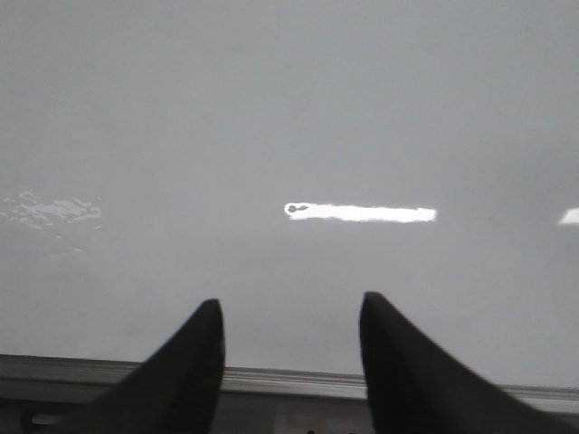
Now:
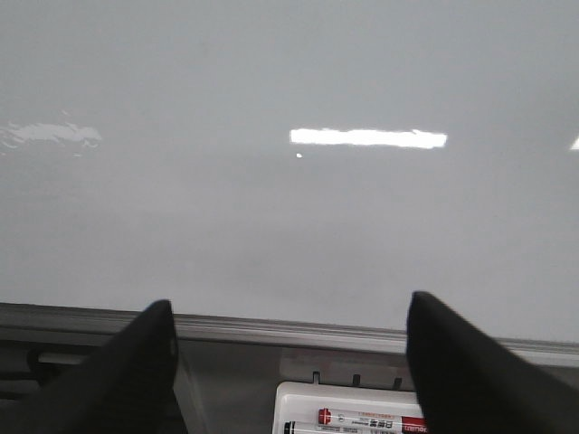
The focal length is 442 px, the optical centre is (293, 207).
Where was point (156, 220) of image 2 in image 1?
[159, 271]
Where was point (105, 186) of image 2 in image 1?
[113, 240]
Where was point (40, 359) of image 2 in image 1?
[33, 420]
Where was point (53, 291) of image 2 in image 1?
[56, 343]
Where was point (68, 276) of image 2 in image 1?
[71, 327]
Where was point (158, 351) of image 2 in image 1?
on the gripper
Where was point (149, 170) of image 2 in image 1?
[155, 225]
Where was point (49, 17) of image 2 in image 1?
[74, 94]
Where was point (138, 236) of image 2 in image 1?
[141, 287]
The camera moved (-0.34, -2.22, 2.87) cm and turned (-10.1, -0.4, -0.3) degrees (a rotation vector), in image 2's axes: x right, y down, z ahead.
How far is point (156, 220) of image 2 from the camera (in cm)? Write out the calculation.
In image 1: (159, 271)
Lens distortion: small
With the camera's turn undone = (159, 271) rotated by (10.1, 0.4, 0.3) degrees = (164, 192)
Shift in y = 192 - 220 = -28 px
Pixels from centre = 192 - 207 = -15 px
Depth = (focal length * move down - pixels from centre * move ahead) / shift = (442 * (-2.22) - (-15) * 2.87) / (-28) = (-981.24 - (-43.05)) / (-28) = -938.19 / (-28) = 33.5 cm
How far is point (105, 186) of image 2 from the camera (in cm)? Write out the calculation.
In image 1: (113, 240)
Lens distortion: small
With the camera's turn undone = (113, 240) rotated by (10.1, 0.4, 0.3) degrees = (116, 161)
Shift in y = 161 - 186 = -25 px
Pixels from centre = 161 - 207 = -46 px
Depth = (focal length * move down - pixels from centre * move ahead) / shift = (442 * (-2.22) - (-46) * 2.87) / (-25) = (-981.24 - (-132.02)) / (-25) = -849.22 / (-25) = 34.0 cm
